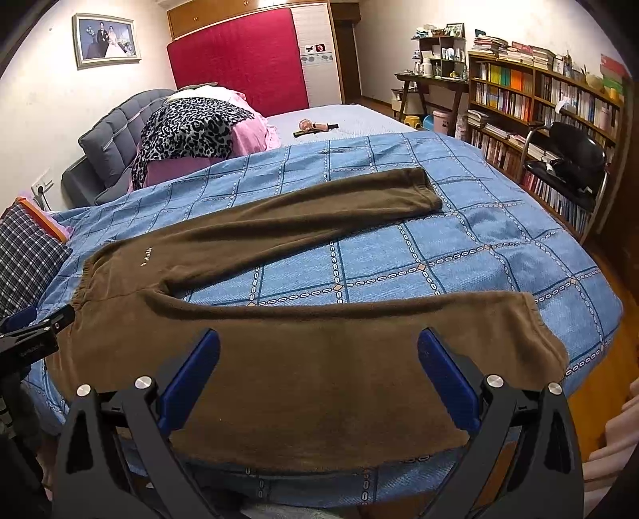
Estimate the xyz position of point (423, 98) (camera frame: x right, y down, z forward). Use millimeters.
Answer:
(1527, -2334, 2715)

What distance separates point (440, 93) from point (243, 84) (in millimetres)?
2676

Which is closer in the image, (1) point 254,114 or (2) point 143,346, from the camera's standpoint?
(2) point 143,346

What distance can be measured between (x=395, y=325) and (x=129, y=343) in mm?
406

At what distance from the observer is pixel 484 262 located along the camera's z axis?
1.050 ft

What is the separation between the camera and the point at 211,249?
0.461m

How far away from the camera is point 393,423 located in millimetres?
202

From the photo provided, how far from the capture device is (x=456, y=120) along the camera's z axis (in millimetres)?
2036

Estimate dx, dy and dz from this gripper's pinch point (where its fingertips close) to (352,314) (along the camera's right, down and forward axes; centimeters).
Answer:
(4.1, 2.7, 16.0)

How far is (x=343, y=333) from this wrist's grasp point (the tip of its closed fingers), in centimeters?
15.9

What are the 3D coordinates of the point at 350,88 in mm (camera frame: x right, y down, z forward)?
(809, -4238, 4899)

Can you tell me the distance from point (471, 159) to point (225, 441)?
877 mm

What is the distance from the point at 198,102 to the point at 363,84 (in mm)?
5187

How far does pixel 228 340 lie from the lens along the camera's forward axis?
0.976 ft

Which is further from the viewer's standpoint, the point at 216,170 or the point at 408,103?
the point at 408,103

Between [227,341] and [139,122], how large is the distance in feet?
6.797

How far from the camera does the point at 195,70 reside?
2.369m

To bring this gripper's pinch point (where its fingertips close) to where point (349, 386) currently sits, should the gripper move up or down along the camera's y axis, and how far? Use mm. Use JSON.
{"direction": "down", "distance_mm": 97}

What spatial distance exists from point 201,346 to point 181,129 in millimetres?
1274

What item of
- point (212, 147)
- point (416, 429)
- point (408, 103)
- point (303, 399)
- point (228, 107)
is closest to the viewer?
point (416, 429)

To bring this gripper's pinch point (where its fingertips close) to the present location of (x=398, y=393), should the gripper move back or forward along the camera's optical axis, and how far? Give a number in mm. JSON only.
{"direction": "forward", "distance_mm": 93}

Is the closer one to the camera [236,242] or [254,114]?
[236,242]

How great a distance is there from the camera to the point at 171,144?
971 millimetres

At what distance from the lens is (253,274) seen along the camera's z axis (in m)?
0.409

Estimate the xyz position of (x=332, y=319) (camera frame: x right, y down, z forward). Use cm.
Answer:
(1.8, 7.0, 29.2)

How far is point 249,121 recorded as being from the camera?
1.210 meters

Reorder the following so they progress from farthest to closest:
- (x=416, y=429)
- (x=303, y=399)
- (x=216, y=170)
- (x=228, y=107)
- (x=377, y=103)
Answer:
(x=377, y=103) → (x=228, y=107) → (x=216, y=170) → (x=303, y=399) → (x=416, y=429)
